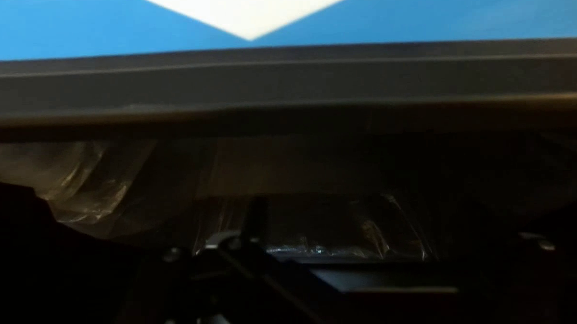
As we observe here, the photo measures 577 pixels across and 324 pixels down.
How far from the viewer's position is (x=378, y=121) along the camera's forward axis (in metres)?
0.121

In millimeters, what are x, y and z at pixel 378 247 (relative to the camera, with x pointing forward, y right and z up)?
(480, 122, -117)

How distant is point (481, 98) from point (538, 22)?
3.9cm

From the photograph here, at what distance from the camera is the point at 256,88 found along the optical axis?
121 millimetres

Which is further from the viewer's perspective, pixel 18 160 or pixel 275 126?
pixel 18 160

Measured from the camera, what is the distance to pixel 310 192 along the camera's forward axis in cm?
51.5

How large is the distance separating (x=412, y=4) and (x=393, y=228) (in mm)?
400

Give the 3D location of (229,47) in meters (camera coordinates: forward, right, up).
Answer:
(0.129, -0.021, 0.042)

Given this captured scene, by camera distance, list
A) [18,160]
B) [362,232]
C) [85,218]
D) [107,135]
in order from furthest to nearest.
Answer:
1. [362,232]
2. [85,218]
3. [18,160]
4. [107,135]

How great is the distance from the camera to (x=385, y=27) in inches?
4.96

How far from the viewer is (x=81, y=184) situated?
0.854 feet

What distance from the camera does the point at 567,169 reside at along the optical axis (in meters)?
0.230

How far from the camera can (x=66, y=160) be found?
0.233 m

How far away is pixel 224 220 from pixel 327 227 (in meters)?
0.148

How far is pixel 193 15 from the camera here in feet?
0.449

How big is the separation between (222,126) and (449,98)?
7.8cm

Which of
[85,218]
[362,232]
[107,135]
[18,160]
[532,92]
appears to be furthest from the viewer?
[362,232]

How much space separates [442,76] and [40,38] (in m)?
0.151

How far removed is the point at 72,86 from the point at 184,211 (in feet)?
1.131

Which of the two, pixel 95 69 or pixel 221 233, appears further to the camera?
pixel 221 233

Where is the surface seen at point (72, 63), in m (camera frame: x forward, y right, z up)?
(0.133, -0.080, 0.037)

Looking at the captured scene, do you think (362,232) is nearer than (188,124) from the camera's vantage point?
No

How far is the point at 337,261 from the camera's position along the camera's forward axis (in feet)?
1.580
